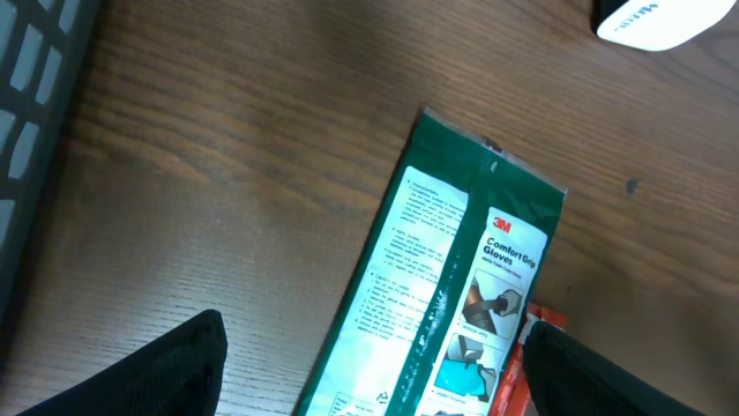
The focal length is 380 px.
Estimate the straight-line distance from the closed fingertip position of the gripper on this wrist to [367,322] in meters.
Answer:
0.159

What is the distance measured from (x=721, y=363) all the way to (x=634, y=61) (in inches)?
11.73

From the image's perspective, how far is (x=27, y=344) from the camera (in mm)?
210

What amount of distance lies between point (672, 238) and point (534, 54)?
0.706 feet

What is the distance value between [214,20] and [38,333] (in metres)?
0.214

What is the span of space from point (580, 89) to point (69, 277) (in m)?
0.398

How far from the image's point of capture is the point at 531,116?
1.006 ft

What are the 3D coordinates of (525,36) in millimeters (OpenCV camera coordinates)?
(127, -142, 308)

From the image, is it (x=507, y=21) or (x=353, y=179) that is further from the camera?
(x=507, y=21)

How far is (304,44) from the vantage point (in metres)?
0.258

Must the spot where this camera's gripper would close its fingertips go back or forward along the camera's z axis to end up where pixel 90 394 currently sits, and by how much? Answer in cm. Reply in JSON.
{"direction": "back", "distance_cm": 3.8}

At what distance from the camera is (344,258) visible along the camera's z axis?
0.260 m

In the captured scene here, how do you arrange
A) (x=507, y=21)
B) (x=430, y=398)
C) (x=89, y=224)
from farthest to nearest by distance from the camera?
(x=507, y=21) → (x=430, y=398) → (x=89, y=224)

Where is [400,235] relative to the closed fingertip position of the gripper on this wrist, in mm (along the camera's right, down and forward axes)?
(20, -15, 163)

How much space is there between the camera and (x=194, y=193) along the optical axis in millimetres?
236

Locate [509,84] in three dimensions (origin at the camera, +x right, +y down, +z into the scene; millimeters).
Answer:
(111, -100, 302)

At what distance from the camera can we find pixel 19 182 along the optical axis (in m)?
0.170

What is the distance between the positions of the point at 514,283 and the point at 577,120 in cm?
15.4

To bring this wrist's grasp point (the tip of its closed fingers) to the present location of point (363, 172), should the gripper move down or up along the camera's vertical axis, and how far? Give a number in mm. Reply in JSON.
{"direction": "up", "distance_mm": 59}

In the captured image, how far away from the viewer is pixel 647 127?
0.341m

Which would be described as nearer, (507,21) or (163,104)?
(163,104)

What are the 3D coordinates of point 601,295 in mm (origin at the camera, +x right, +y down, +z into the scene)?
(196, 75, 320)

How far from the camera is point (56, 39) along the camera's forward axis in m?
0.168

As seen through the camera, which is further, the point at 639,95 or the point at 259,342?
the point at 639,95

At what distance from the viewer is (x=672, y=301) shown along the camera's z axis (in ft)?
1.123

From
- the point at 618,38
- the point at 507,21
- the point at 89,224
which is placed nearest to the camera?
the point at 89,224

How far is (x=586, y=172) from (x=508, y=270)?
0.120 meters
